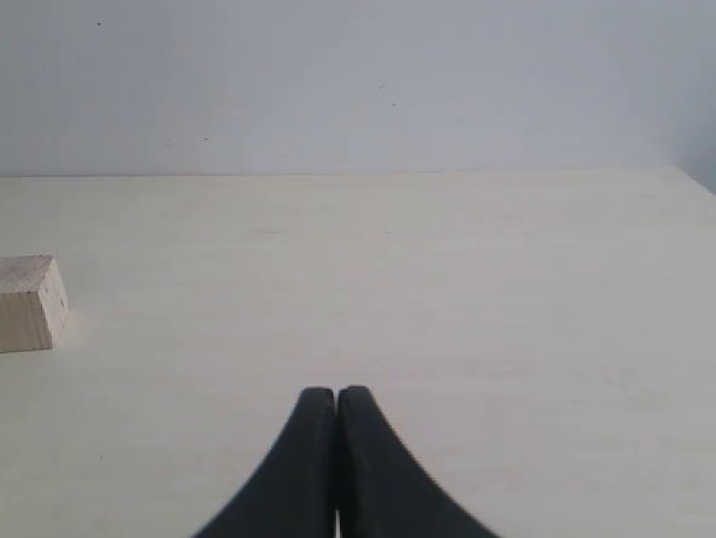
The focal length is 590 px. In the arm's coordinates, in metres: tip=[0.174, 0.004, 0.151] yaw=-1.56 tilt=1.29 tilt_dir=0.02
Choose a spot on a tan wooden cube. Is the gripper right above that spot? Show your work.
Tan wooden cube: at (16, 305)
Going straight down, the gripper lands: below the image
Error right in the image ≈ -0.209 m
Error up in the image ≈ 0.234 m
Image right, in the arm's axes = (cos(yaw), sin(yaw)) = (cos(-1.56), sin(-1.56)) = (0.011, -1.000)
Image up, in the arm's axes = (-sin(yaw), cos(yaw)) = (1.000, 0.011)
Move = error right × image right + error up × image up = -0.209 × (0.011, -1.000) + 0.234 × (1.000, 0.011) = (0.232, 0.212) m
Target = tip + move = (0.174, 0.004) + (0.232, 0.212) = (0.406, 0.216) m
Distance to move = √(0.232² + 0.212²) = 0.314 m
Lined up (within 0.02 m)? 0.314 ≥ 0.02, so no
